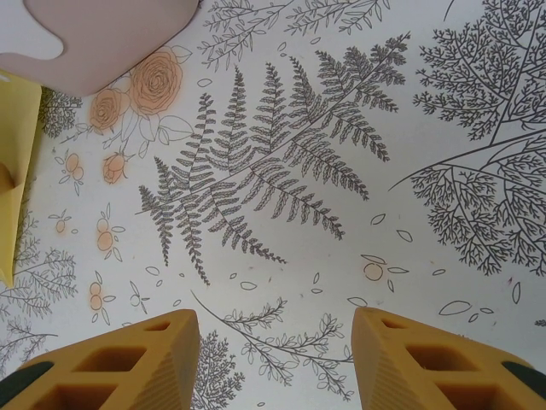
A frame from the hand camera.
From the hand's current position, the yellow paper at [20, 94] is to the left.
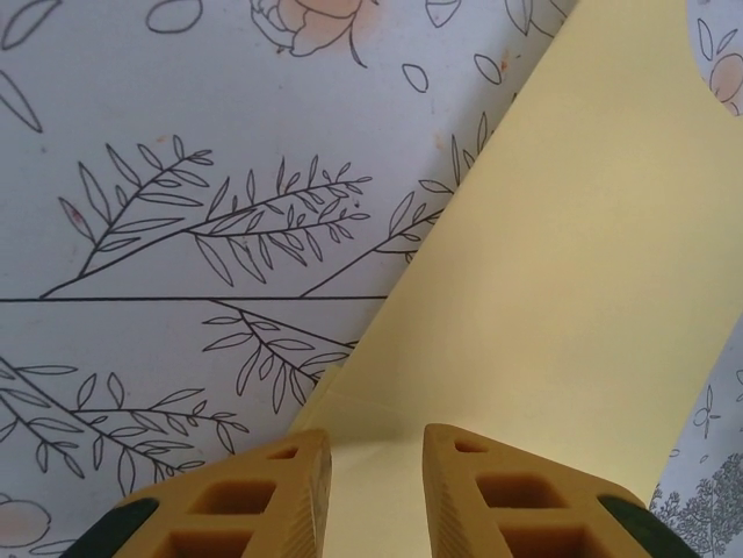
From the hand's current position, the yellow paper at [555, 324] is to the right.
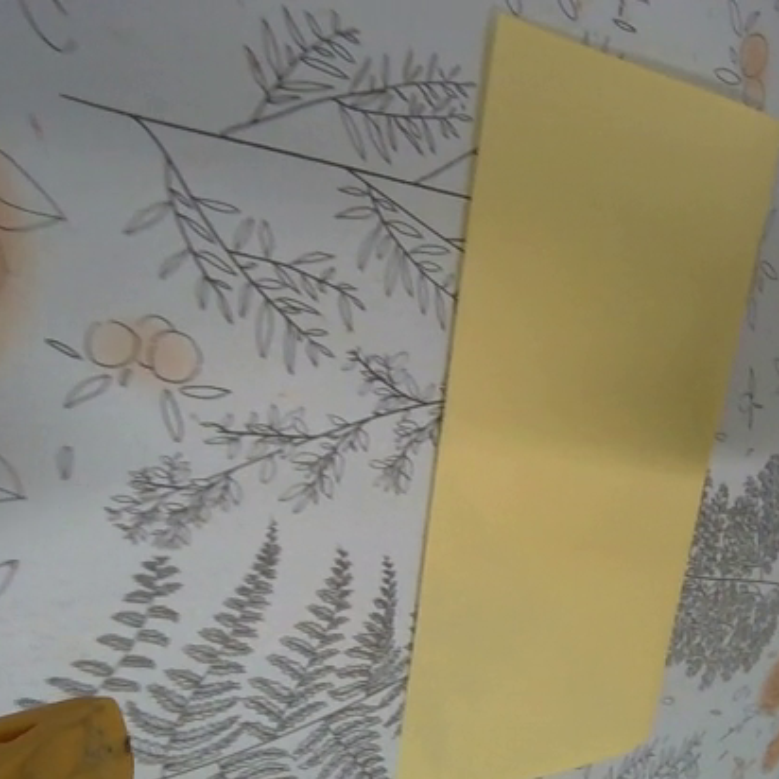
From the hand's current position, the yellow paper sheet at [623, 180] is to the right.
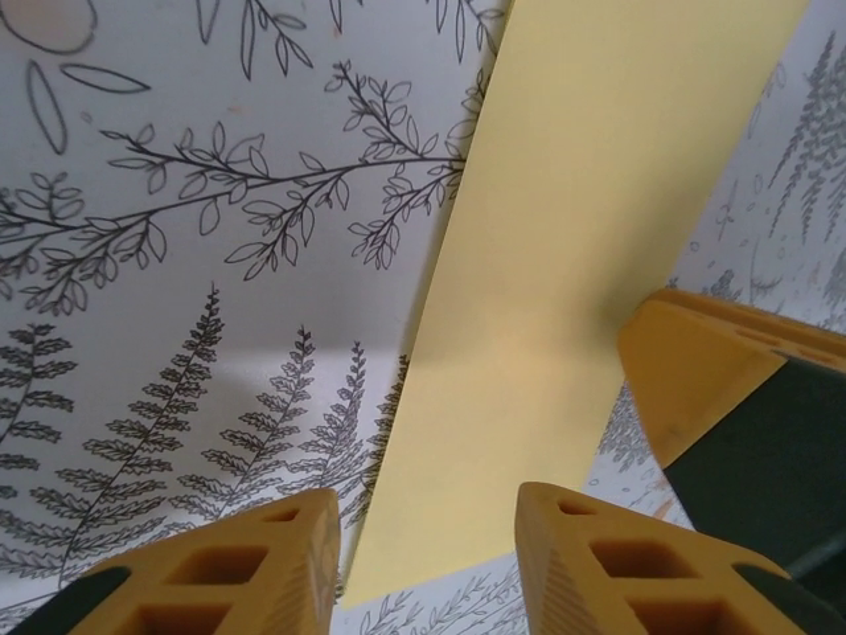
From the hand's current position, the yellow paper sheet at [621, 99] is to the right.
